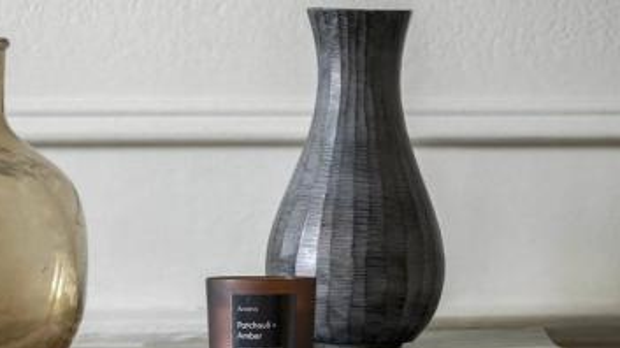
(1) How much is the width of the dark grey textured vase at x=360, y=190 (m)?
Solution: 0.11 meters.
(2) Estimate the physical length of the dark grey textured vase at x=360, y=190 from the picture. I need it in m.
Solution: 0.27 meters.
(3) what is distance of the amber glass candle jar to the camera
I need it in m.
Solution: 1.96 meters.
